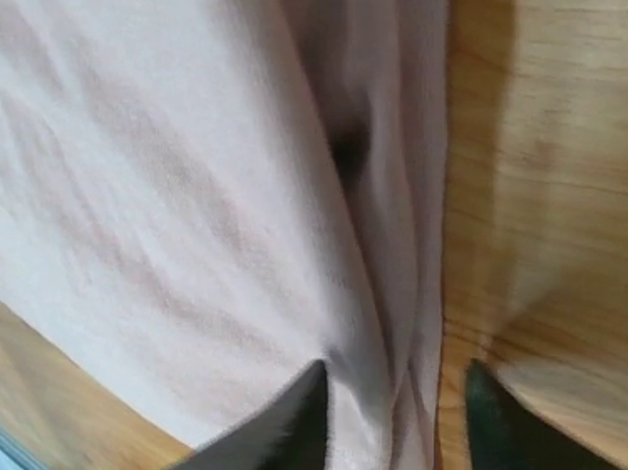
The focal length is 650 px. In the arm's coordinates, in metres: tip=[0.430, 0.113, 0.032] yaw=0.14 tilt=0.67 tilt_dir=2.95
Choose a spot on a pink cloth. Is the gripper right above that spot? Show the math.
Pink cloth: at (163, 101)
Going straight down, the gripper lands at: (398, 375)
Gap right in the image ≈ -0.054 m
Gap up in the image ≈ 0.055 m
Image right, in the arm's axes = (cos(yaw), sin(yaw)) = (cos(0.14), sin(0.14)) = (0.990, 0.140)
Image up, in the arm's axes = (-sin(yaw), cos(yaw)) = (-0.140, 0.990)
Move = gap right × image right + gap up × image up = -0.054 × (0.990, 0.140) + 0.055 × (-0.140, 0.990) = (-0.061, 0.047) m
Goal = tip + move = (0.430, 0.113) + (-0.061, 0.047) = (0.369, 0.160) m
Length of the move = √((-0.061)² + 0.047²) = 0.077 m
Lined up (within 0.02 m)? 0.077 ≥ 0.02, so no
